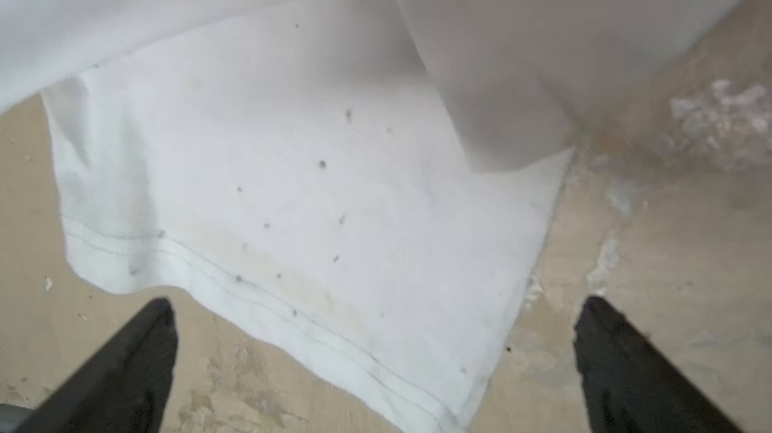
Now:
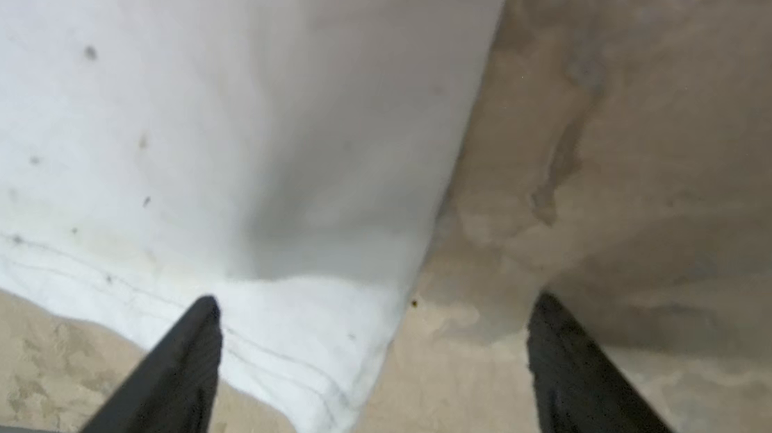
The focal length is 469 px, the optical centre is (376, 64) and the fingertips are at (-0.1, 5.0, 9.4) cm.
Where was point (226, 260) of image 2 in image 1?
[380, 305]
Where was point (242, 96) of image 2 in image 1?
[410, 197]
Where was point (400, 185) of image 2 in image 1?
[504, 259]
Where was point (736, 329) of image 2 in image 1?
[736, 385]
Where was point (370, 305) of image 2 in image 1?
[478, 345]
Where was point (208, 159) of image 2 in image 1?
[382, 234]
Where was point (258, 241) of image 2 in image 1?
[405, 292]
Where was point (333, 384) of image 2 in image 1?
[445, 409]
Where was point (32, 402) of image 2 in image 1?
[198, 415]
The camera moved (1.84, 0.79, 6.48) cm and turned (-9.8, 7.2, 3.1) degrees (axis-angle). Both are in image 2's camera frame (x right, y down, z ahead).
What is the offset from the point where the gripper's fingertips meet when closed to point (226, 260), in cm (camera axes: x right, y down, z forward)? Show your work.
In image 1: (380, 305)
Lens distortion: small
Corrected for the turn = (380, 305) rotated by (9.8, -7.2, -3.1) degrees = (333, 213)
Parallax in x = 333 − 226 = 107 px
Pixels from centre = 333 − 376 = -43 px
Depth = (focal length × move right − pixels from centre × move ahead) / parallax = (469 × 1.84 − (-43) × 6.48) / 107 = (862.96 − (-278.64)) / 107 = 1141.6 / 107 = 10.7 cm
Right of the camera ≈ -3.4 cm
Down from the camera ≈ 4.2 cm
From the fingertips = (right, down, depth) − fingertips = (-3.4, 4.2, 10.7) − (-0.1, 5.0, 9.4) = (-3.3, -0.8, 1.3) cm
Between the fingers? no
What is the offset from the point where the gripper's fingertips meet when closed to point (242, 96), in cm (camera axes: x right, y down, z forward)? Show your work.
In image 1: (410, 197)
Lens distortion: small
Corrected for the turn = (410, 197) rotated by (9.8, -7.2, -3.1) degrees = (355, 113)
Parallax in x = 355 − 242 = 113 px
Pixels from centre = 355 − 376 = -21 px
Depth = (focal length × move right − pixels from centre × move ahead) / parallax = (469 × 1.84 − (-21) × 6.48) / 113 = (862.96 − (-136.08)) / 113 = 999.04 / 113 = 8.8 cm
Right of the camera = (x − centre x) × depth / focal length = (242 − 376) × 8.8 / 469 = -2.5 cm
Down from the camera = (y − centre y) × depth / focal length = (96 − 64) × 8.8 / 469 = 0.6 cm
From the fingertips = (right, down, depth) − fingertips = (-2.5, 0.6, 8.8) − (-0.1, 5.0, 9.4) = (-2.4, -4.4, -0.6) cm
Between the fingers? no
